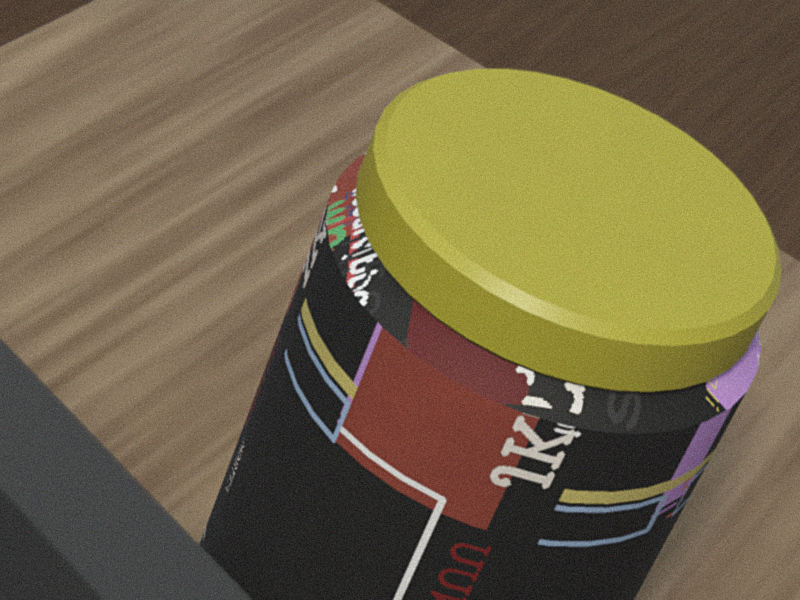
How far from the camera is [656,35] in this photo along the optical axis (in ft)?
7.61

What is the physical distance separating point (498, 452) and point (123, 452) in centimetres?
17.3

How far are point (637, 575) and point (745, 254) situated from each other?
0.07 metres

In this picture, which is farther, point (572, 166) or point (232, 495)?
point (232, 495)

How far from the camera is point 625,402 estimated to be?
42.1 cm

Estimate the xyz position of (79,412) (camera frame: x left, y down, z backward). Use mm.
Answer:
(78, 28, -578)

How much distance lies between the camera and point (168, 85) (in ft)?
2.30

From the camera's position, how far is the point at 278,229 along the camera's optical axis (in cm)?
66.3

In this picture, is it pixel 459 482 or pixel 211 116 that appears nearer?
pixel 459 482

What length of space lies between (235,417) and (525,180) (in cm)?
17.9

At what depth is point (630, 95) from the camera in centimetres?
221.2

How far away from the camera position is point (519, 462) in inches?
16.62

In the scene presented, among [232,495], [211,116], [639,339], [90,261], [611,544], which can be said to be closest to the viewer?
[639,339]

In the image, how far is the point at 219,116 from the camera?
2.286 feet

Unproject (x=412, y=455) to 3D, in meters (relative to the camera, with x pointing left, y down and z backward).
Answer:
(-0.002, 0.028, -0.428)

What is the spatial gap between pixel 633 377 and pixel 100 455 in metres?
0.19

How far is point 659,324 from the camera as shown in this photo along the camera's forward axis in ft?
1.36

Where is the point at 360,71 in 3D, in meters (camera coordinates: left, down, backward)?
(0.012, -0.072, -0.741)

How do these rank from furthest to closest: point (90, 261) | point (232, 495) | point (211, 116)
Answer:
point (211, 116)
point (90, 261)
point (232, 495)

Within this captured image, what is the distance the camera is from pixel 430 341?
419mm

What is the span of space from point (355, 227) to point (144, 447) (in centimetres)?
15.8

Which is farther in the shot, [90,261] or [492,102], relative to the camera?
[90,261]

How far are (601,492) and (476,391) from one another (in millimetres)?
33
